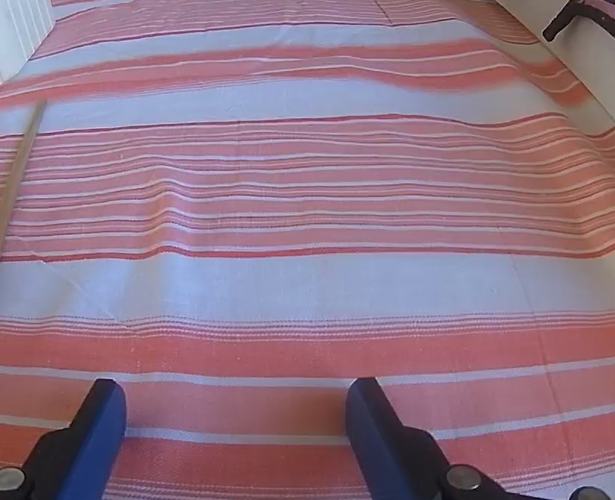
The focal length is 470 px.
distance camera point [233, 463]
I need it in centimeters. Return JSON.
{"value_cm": 11.0}
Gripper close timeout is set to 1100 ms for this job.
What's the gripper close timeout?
The gripper close timeout is 1100 ms.
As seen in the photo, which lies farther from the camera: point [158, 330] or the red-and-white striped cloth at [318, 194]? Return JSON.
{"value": "red-and-white striped cloth at [318, 194]"}
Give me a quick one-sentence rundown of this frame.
A striped cloth in reds, pinks and pale bluish white covers the surface, with two dark gripper fingers at the bottom and a thin stick-like object at the left edge.
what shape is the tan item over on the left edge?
It's long, thin and straight, like a stick.
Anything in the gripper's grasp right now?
No, nothing between the fingers.
